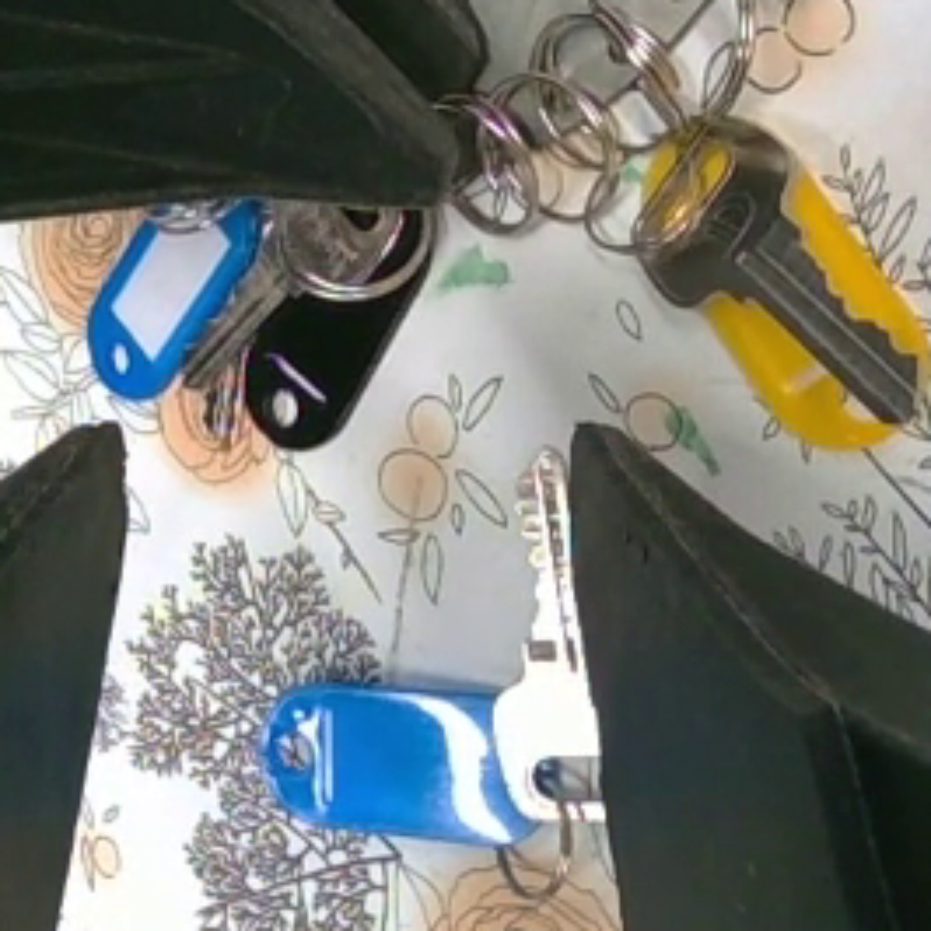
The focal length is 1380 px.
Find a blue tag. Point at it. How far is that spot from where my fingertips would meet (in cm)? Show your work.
Where the fingertips would meet: pixel (341, 455), depth: about 14.9 cm
Blue tag: pixel (372, 761), depth: about 21.1 cm
Forward = object depth - fingertip depth = 21.1 - 14.9 = 6.2 cm
Right of the fingertips: about 0.4 cm
Down from the fingertips: about 5.5 cm
Distance = sqrt(forward^2 + right^2 + down^2) = sqrt(6.2^2 + 0.4^2 + 5.5^2) = 8.3 cm
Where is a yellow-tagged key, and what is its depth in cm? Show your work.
Position in the image: (747, 243)
Opposite edges: (660, 150), (908, 422)
Apparent size = sqrt((908 - 660)^2 + (422 - 150)^2) = 368 px
True size: about 4.8 cm
Depth = focal length * true size / apparent size = 1380 * 4.8 / 368 = 18.0 cm
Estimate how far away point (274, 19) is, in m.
0.162
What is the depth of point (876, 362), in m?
0.171
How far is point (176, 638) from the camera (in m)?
0.245
